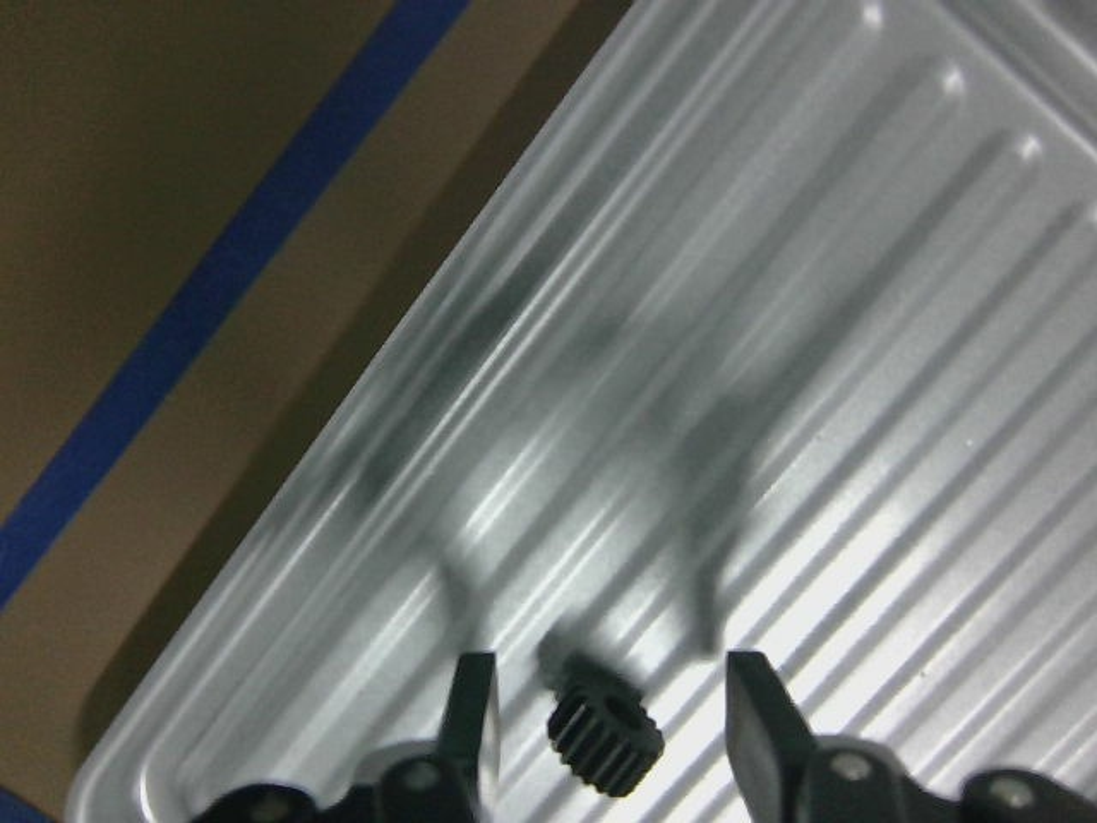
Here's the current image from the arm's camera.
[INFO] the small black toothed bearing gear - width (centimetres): 2.2
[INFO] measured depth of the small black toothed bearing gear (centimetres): 14.9
